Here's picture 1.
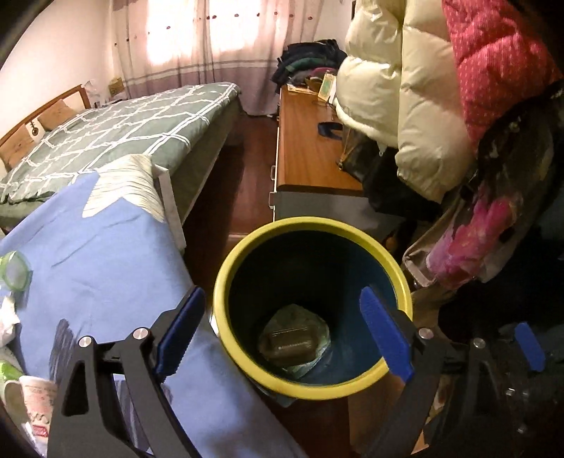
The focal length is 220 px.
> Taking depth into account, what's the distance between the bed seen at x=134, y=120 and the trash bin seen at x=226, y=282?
1.428 metres.
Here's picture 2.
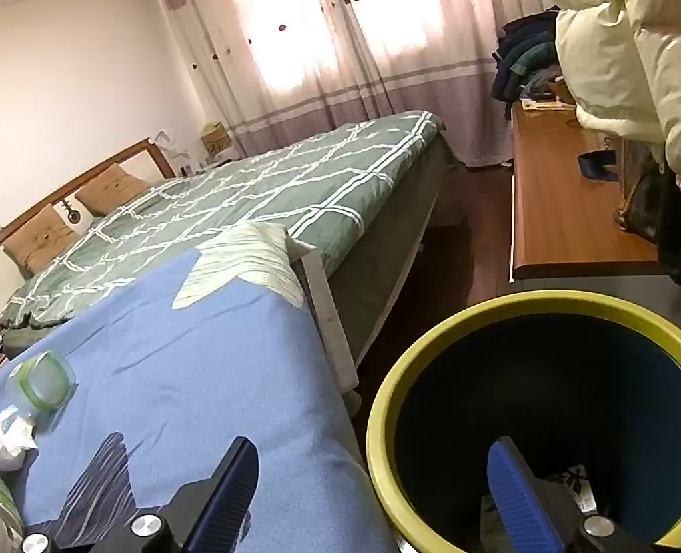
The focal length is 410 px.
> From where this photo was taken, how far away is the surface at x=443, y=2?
2.247 metres.
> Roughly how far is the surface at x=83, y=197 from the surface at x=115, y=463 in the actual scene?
2.737 metres.
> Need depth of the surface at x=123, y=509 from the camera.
0.179 metres.
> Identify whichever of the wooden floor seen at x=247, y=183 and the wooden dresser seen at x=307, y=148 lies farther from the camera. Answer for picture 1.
The wooden floor.
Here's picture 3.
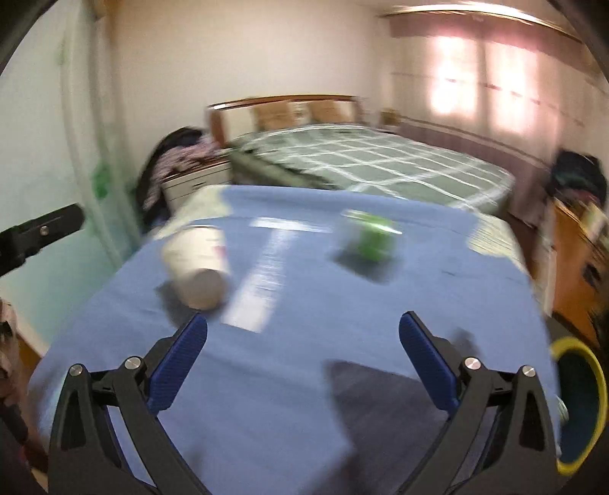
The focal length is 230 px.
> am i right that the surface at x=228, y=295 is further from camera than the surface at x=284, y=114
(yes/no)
No.
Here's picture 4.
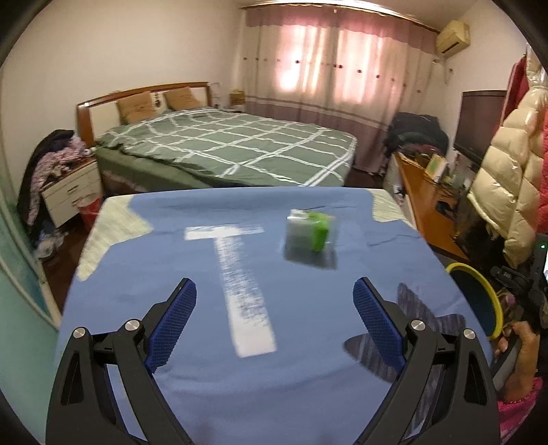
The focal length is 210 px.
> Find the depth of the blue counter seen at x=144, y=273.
0.234 metres.
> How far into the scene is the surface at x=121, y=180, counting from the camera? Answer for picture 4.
1.215 metres.
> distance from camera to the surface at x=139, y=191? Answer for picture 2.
2.574 metres.
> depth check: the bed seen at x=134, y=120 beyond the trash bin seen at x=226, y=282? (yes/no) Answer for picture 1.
Yes.
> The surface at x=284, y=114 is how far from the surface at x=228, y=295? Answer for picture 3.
2.341 metres.
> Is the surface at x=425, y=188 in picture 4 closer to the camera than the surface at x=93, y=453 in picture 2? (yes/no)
No.
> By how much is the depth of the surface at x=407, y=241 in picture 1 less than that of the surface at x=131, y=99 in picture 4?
1.047 metres.
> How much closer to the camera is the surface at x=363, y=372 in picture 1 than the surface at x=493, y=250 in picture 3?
0.081 metres.
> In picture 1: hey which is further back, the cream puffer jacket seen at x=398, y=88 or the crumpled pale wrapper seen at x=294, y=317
The crumpled pale wrapper.
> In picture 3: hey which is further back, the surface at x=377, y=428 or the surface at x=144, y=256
The surface at x=144, y=256.
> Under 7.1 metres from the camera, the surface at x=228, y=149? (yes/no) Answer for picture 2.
Yes.
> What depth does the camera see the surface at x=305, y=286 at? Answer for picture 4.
0.251 metres.
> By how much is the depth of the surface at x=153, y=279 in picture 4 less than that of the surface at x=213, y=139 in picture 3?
1.753 metres.
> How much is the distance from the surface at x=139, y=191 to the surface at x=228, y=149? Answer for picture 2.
1.069 metres.
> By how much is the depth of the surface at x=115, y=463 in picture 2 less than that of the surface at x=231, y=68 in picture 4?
2.498 metres.
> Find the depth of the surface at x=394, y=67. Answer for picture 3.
2.447 metres.
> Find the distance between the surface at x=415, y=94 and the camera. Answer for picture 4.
1.970 metres.
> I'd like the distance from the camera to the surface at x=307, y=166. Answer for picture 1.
0.646 metres.
